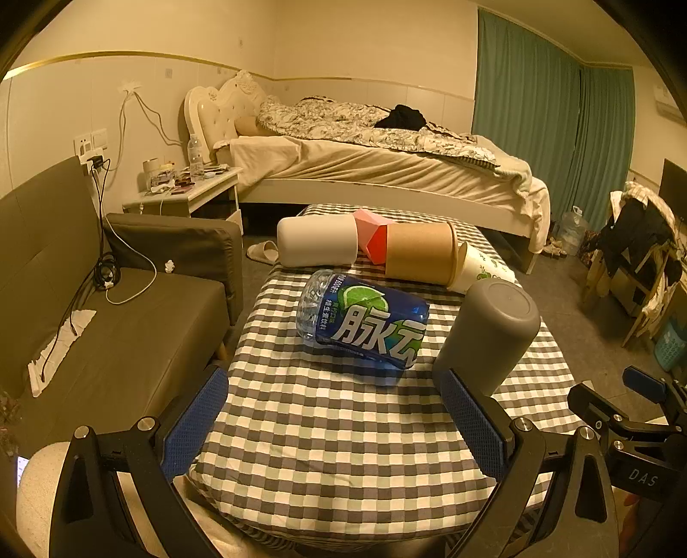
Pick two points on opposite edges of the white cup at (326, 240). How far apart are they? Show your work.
Real span ≈ 10.4 cm
Edge pixels: (277, 242), (357, 239)
Span in pixels = √((357 - 277)² + (242 - 239)²) = 80 px
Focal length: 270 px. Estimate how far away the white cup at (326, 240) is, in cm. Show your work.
Distance = focal length · real span / span in pixels = 270 · 10.4 / 80 = 35.1 cm
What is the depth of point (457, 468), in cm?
15.9
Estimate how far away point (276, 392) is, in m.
0.213
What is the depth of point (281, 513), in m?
0.133
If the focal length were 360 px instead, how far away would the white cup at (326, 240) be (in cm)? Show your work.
Distance = focal length · real span / span in pixels = 360 · 10.4 / 80 = 46.8 cm
